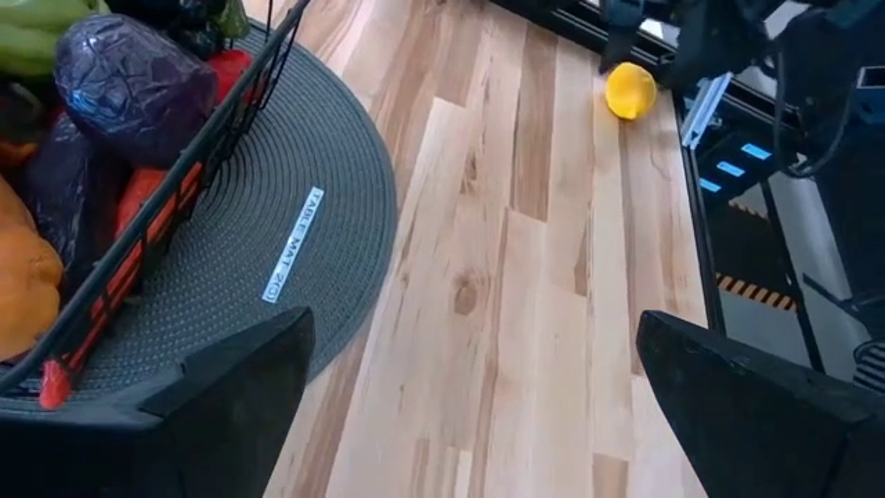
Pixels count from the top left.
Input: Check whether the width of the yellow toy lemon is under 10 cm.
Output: Yes
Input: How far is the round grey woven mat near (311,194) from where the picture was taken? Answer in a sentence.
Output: That's 33.9 cm.
